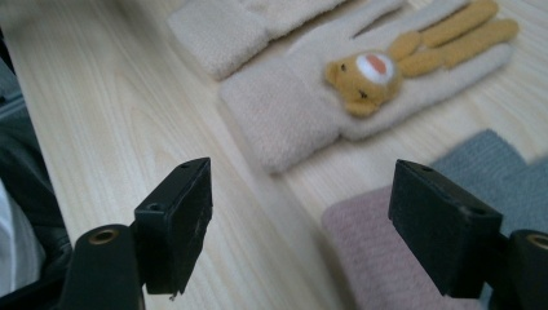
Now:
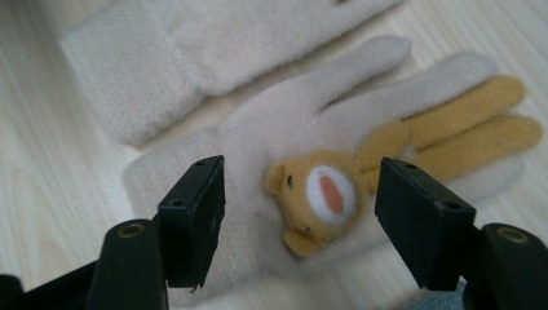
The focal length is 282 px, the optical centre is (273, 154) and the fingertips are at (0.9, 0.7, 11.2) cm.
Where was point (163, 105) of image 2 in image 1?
[243, 42]
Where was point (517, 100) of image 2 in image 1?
[494, 10]
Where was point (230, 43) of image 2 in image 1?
[285, 1]
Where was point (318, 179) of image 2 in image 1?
[365, 57]
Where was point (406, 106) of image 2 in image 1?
[415, 23]
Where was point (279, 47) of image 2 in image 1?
[318, 0]
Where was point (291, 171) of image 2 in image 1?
[342, 62]
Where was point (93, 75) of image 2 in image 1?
[191, 33]
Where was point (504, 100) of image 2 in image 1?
[485, 11]
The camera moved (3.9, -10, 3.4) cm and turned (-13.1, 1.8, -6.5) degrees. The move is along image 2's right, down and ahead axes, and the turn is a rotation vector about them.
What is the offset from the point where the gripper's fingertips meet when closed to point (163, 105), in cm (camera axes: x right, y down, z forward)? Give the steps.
Same point in image 1: (243, 42)
Lens distortion: small
Without the rotation = (243, 42) rotated by (13.1, -1.8, 6.5) degrees = (248, -46)
Shift in y = -46 - 105 = -151 px
Pixels from centre = -46 - 154 = -200 px
Depth = (focal length * move down - pixels from centre * move ahead) / shift = (282 * (-10) - (-200) * 3.4) / (-151) = (-2820 - (-680)) / (-151) = -2140 / (-151) = 14.2 cm
Right of the camera = (x - centre x) * depth / focal length = (163 - 273) * 14.2 / 282 = -5.5 cm
Down from the camera = (y - centre y) * depth / focal length = (105 - 154) * 14.2 / 282 = -2.5 cm
Offset = (right, down, depth) - fingertips = (-5.5, -2.5, 14.2) - (0.9, 0.7, 11.2) = (-6.4, -3.2, 3.0) cm
Between the fingers? no
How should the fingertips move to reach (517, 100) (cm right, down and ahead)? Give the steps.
Same point in image 1: (494, 10)
Lens distortion: small
Without the rotation = (494, 10) rotated by (13.1, -1.8, 6.5) degrees = (532, -47)
Shift in y = -47 - 100 = -147 px
Pixels from centre = -47 - 154 = -201 px
Depth = (focal length * move down - pixels from centre * move ahead) / shift = (282 * (-10) - (-201) * 3.4) / (-147) = (-2820 - (-683.4)) / (-147) = -2136.6 / (-147) = 14.5 cm
Right of the camera: about 12.7 cm
Down from the camera: about -2.9 cm
Offset = (right, down, depth) - fingertips = (12.7, -2.9, 14.5) - (0.9, 0.7, 11.2) = (11.8, -3.6, 3.3) cm
Between the fingers? no
